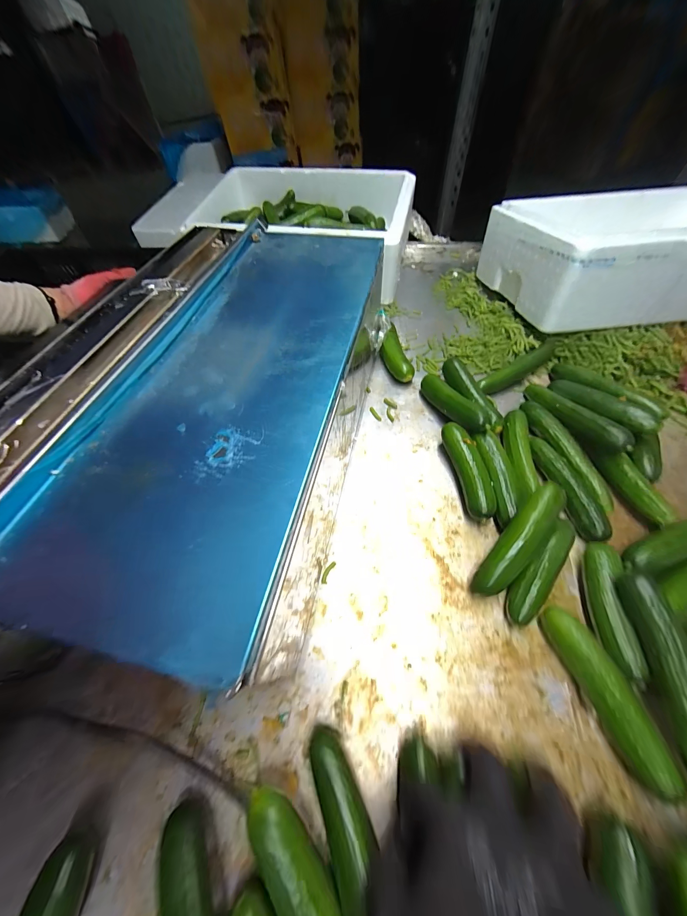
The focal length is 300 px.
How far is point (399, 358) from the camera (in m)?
0.477
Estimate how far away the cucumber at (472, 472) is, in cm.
37.7
